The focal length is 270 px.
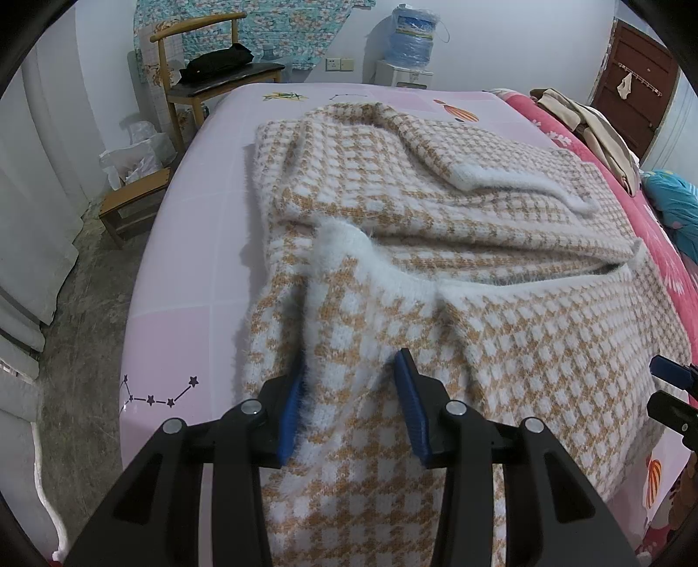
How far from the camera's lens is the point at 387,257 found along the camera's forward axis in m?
0.135

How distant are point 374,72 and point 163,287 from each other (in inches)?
69.79

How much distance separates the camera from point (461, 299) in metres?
0.125

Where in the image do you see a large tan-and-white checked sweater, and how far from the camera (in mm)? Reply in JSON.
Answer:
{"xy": [501, 314], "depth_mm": 121}

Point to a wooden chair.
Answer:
(238, 74)

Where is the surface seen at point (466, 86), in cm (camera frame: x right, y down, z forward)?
(79.2, -139.7, 126.9)

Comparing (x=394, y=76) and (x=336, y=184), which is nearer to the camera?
(x=336, y=184)

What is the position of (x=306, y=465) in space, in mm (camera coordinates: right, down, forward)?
(-15, 63, 83)

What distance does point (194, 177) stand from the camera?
0.659ft

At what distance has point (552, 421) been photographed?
0.308 feet

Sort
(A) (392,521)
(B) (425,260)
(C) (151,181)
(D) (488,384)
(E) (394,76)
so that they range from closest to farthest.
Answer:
(A) (392,521)
(D) (488,384)
(B) (425,260)
(C) (151,181)
(E) (394,76)

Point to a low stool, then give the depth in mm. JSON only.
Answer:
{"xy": [137, 188], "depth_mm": 632}

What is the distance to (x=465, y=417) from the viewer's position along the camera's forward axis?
0.071m

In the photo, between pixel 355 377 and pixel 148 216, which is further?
pixel 148 216

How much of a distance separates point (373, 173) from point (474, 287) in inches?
3.76

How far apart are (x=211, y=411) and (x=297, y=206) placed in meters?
0.111

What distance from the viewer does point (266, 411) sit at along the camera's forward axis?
76mm

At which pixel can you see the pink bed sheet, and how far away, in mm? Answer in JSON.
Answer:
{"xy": [191, 271], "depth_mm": 150}

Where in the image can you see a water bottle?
(412,39)

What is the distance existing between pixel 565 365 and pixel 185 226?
263 millimetres

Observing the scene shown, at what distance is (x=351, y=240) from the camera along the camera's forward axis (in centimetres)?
10.5

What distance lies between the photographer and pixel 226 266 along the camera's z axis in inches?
6.02
